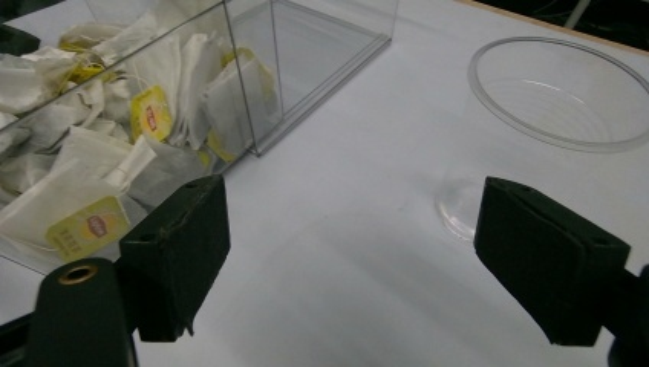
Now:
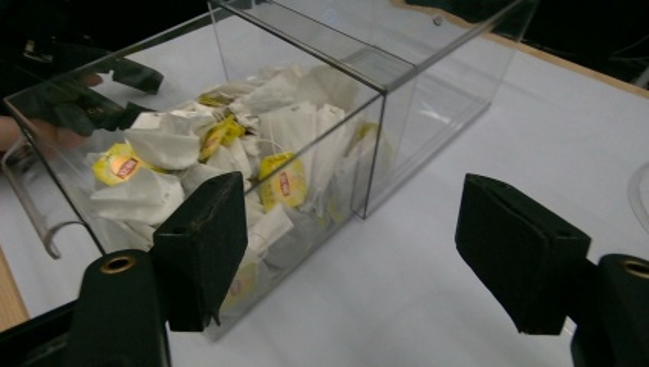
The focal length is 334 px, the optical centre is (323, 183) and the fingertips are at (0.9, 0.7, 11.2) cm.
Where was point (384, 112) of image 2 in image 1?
[231, 22]
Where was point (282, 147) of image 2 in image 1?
[147, 82]
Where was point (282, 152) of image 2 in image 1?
[148, 87]
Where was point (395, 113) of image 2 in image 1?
[258, 33]
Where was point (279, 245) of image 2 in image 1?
[152, 182]
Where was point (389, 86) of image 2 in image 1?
out of view
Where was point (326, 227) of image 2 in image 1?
[213, 165]
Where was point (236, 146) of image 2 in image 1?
[97, 87]
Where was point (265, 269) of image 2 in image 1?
[137, 208]
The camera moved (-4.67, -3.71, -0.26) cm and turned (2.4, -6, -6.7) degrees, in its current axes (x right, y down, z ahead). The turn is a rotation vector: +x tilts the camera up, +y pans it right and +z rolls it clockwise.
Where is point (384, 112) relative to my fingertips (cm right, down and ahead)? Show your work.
In image 1: (231, 22)
Lens distortion: small
With the camera's turn undone = (231, 22) rotated by (-2.4, 6, 6.7) degrees = (287, 35)
Shift in x = 287 - 384 = -97 px
Pixels from centre = 287 - 323 = -36 px
Depth = (focal length * move right - pixels from centre * move ahead) / shift = (334 * (-4.67) - (-36) * (-0.26)) / (-97) = (-1559.78 - 9.36) / (-97) = -1569.14 / (-97) = 16.2 cm
Right of the camera = (x - centre x) * depth / focal length = (384 - 323) * 16.2 / 334 = 3.0 cm
Down from the camera = (y - centre y) * depth / focal length = (112 - 183) * 16.2 / 334 = -3.4 cm
From the fingertips = (right, down, depth) - fingertips = (3.0, -3.4, 16.2) - (0.9, 0.7, 11.2) = (2.1, -4.1, 5.0) cm
Would the fingertips close on that exact spot? no
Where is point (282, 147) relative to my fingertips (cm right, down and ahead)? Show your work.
In image 1: (147, 82)
Lens distortion: small
With the camera's turn undone = (147, 82) rotated by (-2.4, 6, 6.7) degrees = (202, 85)
Shift in x = 202 - 282 = -80 px
Pixels from centre = 202 - 323 = -121 px
Depth = (focal length * move right - pixels from centre * move ahead) / shift = (334 * (-4.67) - (-121) * (-0.26)) / (-80) = (-1559.78 - 31.46) / (-80) = -1591.24 / (-80) = 19.9 cm
Right of the camera = (x - centre x) * depth / focal length = (282 - 323) * 19.9 / 334 = -2.4 cm
Down from the camera = (y - centre y) * depth / focal length = (147 - 183) * 19.9 / 334 = -2.1 cm
From the fingertips = (right, down, depth) - fingertips = (-2.4, -2.1, 19.9) - (0.9, 0.7, 11.2) = (-3.3, -2.8, 8.7) cm
Would the fingertips close on that exact spot? no
